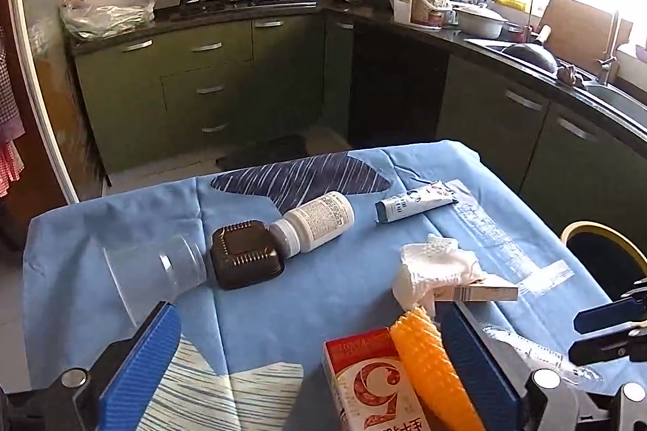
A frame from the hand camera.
Input: Explaining to a person looking back at the camera: is the tissue seen at (431,265) on their right or left relative to the white pill bottle seen at (327,216)?
Output: left
Input: If a laser dot intended for the tissue seen at (431,265) fell on the white pill bottle seen at (327,216), would the dot be off to the left or right of where it should be?
Output: left
